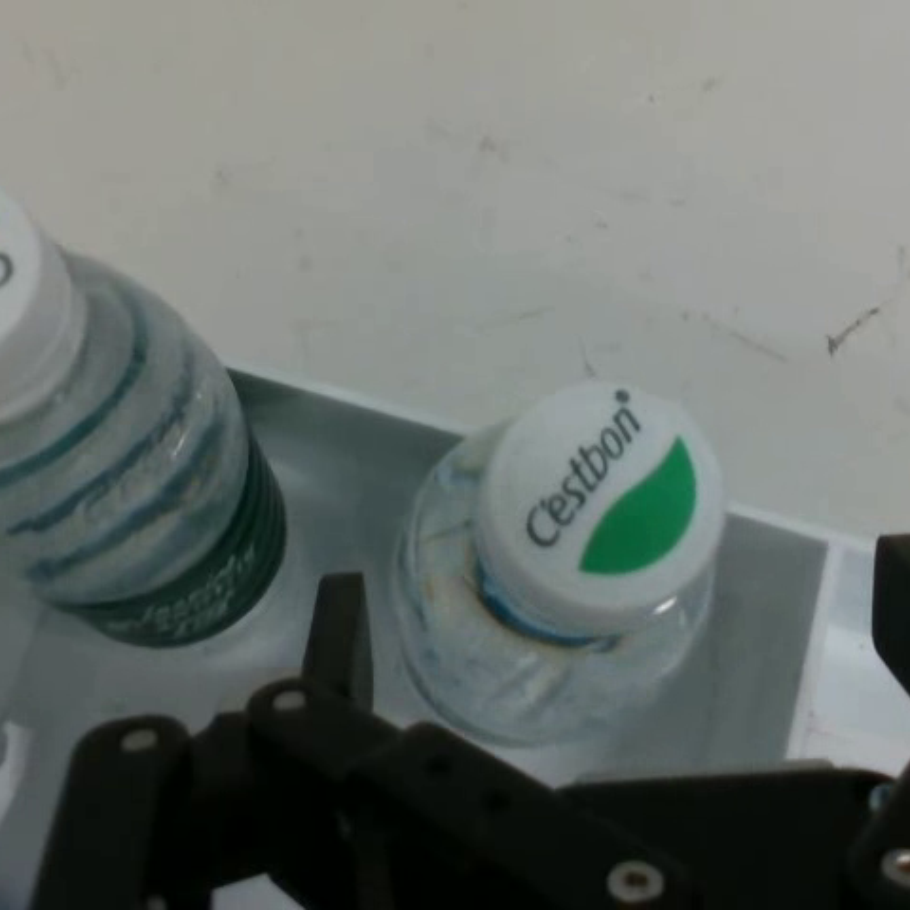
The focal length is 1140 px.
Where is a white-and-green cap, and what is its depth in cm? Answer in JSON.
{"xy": [600, 512], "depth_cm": 14.5}
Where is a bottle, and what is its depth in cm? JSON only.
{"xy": [78, 450], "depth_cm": 18.6}
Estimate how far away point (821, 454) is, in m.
0.348
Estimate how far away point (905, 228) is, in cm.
37.0
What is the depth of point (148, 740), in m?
0.127
